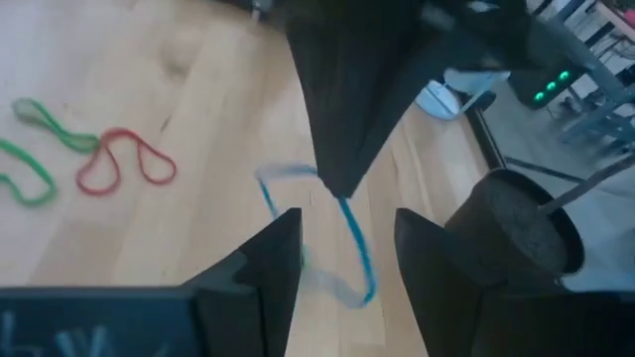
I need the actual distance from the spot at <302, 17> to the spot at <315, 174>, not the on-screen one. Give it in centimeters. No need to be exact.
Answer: About 26 cm.
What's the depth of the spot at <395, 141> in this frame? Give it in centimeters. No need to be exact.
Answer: Around 48 cm.
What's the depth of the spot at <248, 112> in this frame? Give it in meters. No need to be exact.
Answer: The camera is 0.40 m from the spot at <248, 112>.
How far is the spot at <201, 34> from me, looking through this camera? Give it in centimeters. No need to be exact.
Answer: Approximately 45 cm.
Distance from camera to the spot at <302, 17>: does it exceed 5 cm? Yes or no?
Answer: yes
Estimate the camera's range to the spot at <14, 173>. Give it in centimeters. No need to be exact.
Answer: About 25 cm.
